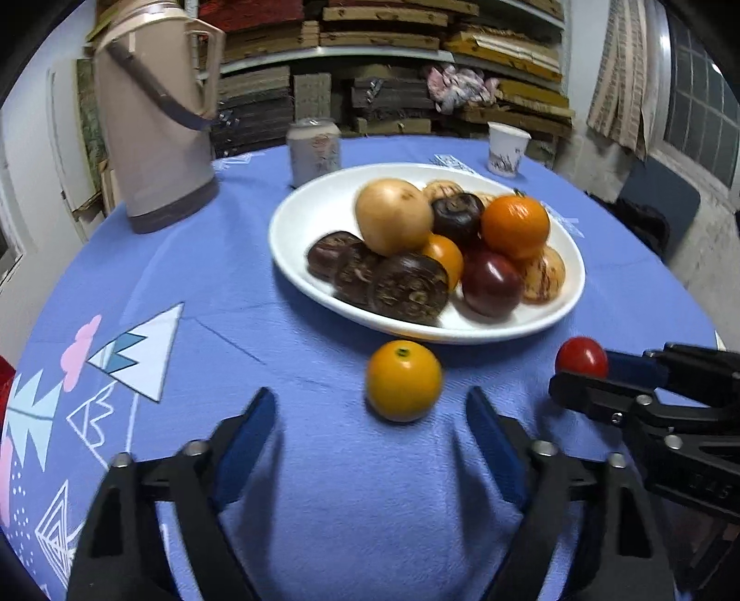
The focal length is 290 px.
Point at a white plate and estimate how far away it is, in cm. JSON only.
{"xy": [324, 204], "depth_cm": 25.7}
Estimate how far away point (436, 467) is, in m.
0.120
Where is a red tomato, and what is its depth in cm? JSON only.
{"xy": [582, 358], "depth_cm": 10.5}
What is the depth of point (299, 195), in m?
0.239
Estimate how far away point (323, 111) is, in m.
1.039
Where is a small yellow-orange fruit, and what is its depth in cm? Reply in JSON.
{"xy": [403, 380], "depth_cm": 11.8}
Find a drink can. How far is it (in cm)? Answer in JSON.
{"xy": [315, 150], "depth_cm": 28.7}
